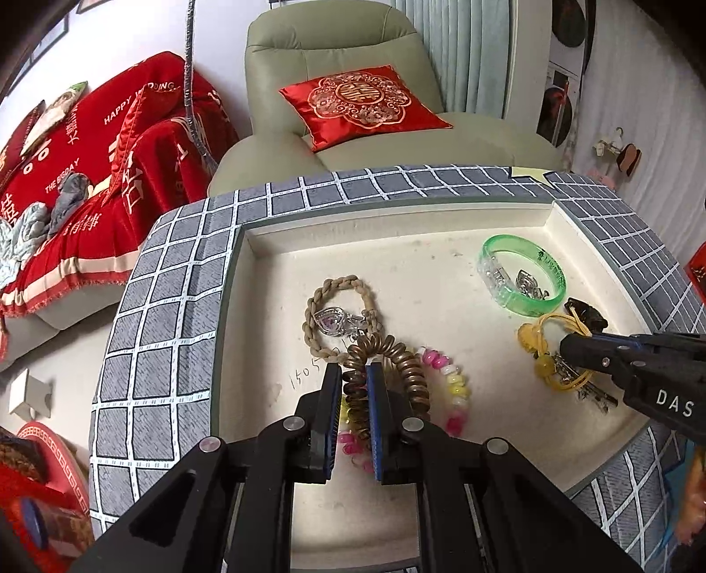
(1) From this vantage point, how far off is the black hair clip at x=585, y=315?
Solution: 141 mm.
(2) I'd like the distance from the camera to the red cushion at x=362, y=102.
Solution: 656 mm.
(3) Between the black hair clip at x=585, y=315 and the green armchair at x=344, y=78, how far is it?
Solution: 909 mm.
(4) Quick one: depth of the spot at pixel x=443, y=443?
Solution: 67 mm.
(5) Checking: how far is the green armchair at x=344, y=78 from my camera right now?
Solution: 697 mm.
(6) Is the spot at pixel x=468, y=366 further away from the camera than the cream tray at x=397, y=246? Return a boolean.
Solution: False
(7) How far is the spot at pixel x=561, y=222 from where the picture was taken?
Solution: 205 mm.
